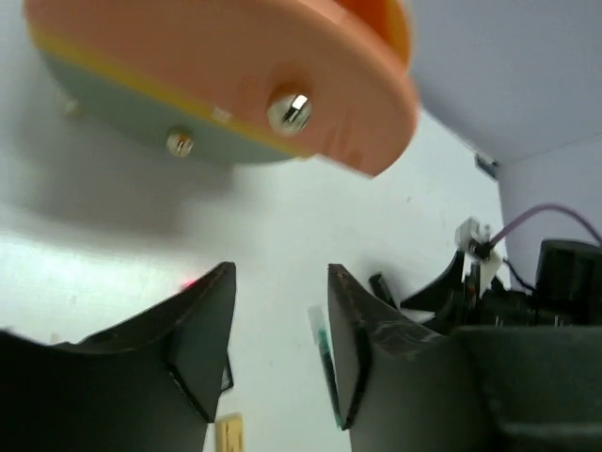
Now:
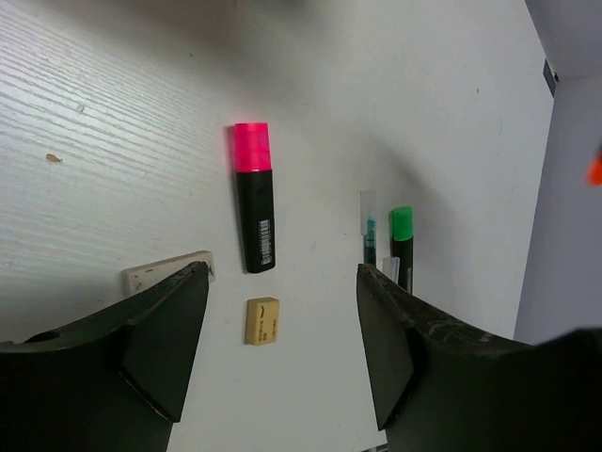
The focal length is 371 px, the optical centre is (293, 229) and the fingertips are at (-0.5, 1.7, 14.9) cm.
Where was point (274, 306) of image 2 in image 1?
[236, 420]
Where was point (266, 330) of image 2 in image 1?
[233, 443]
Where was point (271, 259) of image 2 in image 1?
[229, 380]
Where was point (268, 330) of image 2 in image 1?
[234, 443]
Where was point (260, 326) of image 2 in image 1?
[226, 439]
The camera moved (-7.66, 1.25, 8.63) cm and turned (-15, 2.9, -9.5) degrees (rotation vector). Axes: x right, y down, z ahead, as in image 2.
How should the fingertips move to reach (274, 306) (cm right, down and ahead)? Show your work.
Match in image 1: (236, 420)
Lens distortion: small
Without the rotation = (236, 420) rotated by (15, -2.9, 9.5) degrees = (202, 299)
Parallax in x = 202 − 274 = -72 px
Pixels from centre = 202 − 293 = -91 px
Depth = (focal length × move right − pixels from centre × move ahead) / parallax = (371 × (-7.66) − (-91) × 8.63) / (-72) = (-2841.86 − (-785.33)) / (-72) = -2056.53 / (-72) = 28.6 cm
Right of the camera = (x − centre x) × depth / focal length = (274 − 293) × 28.6 / 371 = -1.5 cm
Down from the camera = (y − centre y) × depth / focal length = (306 − 229) × 28.6 / 371 = 5.9 cm
From the fingertips = (right, down, depth) − fingertips = (-1.5, 5.9, 28.6) − (-0.5, 1.7, 14.9) = (-1.0, 4.2, 13.7) cm
Would the fingertips close on that exact spot? no
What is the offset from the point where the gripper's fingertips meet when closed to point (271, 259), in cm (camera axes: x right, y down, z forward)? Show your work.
Match in image 1: (229, 380)
Lens distortion: small
Without the rotation = (229, 380) rotated by (15, -2.9, 9.5) degrees = (199, 264)
Parallax in x = 199 − 271 = -72 px
Pixels from centre = 199 − 293 = -94 px
Depth = (focal length × move right − pixels from centre × move ahead) / parallax = (371 × (-7.66) − (-94) × 8.63) / (-72) = (-2841.86 − (-811.22)) / (-72) = -2030.64 / (-72) = 28.2 cm
Right of the camera = (x − centre x) × depth / focal length = (271 − 293) × 28.2 / 371 = -1.7 cm
Down from the camera = (y − centre y) × depth / focal length = (259 − 229) × 28.2 / 371 = 2.3 cm
From the fingertips = (right, down, depth) − fingertips = (-1.7, 2.3, 28.2) − (-0.5, 1.7, 14.9) = (-1.2, 0.6, 13.3) cm
Would the fingertips close on that exact spot? no
